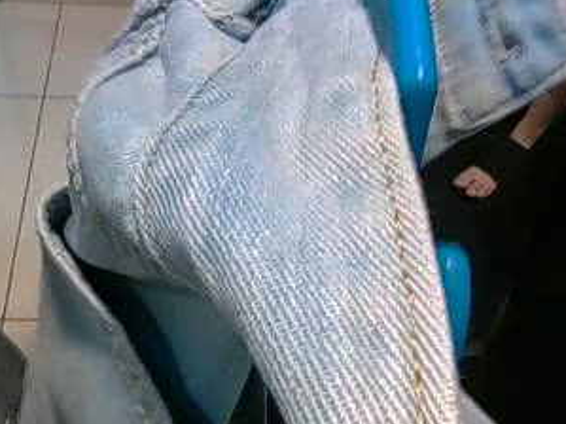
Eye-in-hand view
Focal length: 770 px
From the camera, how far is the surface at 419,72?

10.2 centimeters

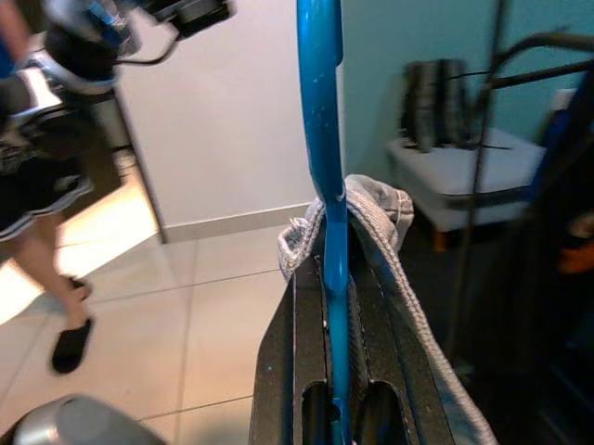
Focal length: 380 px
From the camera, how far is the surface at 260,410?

6.3 centimeters

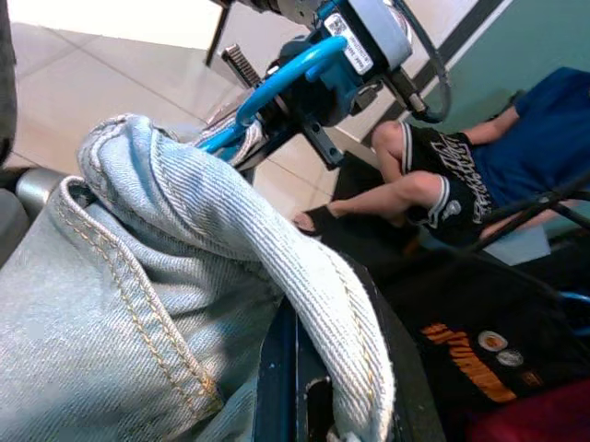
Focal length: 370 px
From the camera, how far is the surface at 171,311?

9.9 centimeters

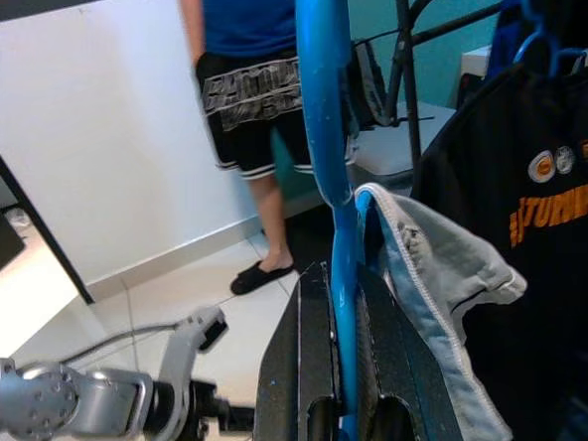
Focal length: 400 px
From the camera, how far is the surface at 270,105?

115.5 centimeters

